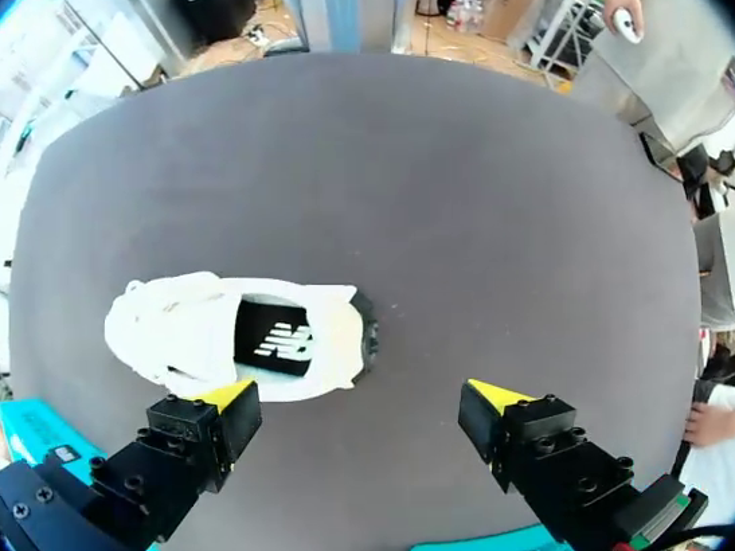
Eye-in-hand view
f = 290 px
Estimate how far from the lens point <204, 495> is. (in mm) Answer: 228
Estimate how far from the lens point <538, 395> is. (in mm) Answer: 247
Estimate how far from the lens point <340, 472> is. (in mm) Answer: 238
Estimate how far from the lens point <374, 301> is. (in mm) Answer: 265
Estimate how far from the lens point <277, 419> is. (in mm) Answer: 248
